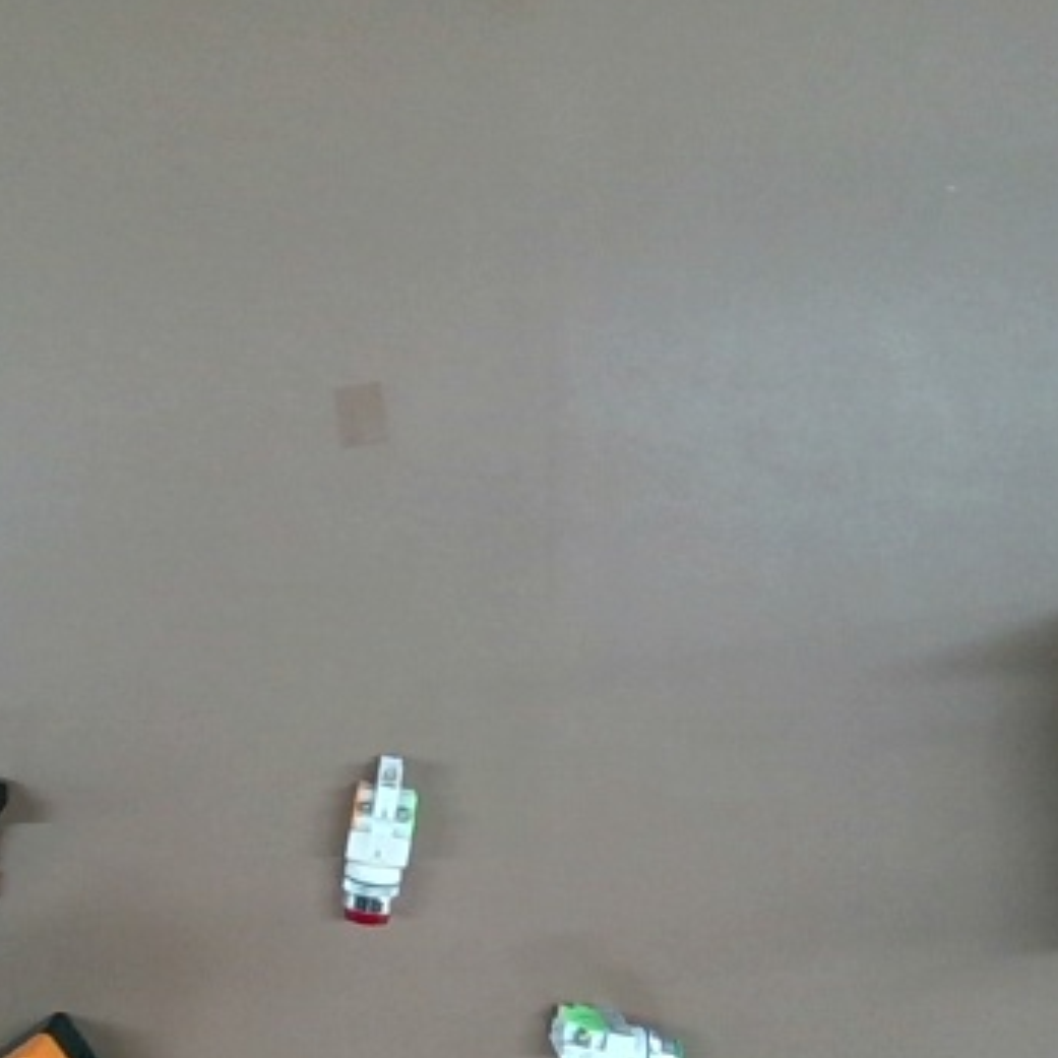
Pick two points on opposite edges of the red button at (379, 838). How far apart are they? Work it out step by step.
Physical span ≈ 8.2 cm
Edge pixels: (365, 921), (394, 758)
Span in pixels = √((394 − 365)² + (921 − 758)²) = 166 px
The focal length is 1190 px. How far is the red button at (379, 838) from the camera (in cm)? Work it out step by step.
Depth = focal length × physical span ÷ span in pixels = 1190 × 8.2 ÷ 166 = 58.8 cm
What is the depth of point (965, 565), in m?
0.60
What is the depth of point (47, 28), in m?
0.56
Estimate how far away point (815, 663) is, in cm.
60.3
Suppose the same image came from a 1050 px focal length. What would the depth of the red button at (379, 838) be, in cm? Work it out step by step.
Depth = focal length × physical span ÷ span in pixels = 1050 × 8.2 ÷ 166 = 51.9 cm
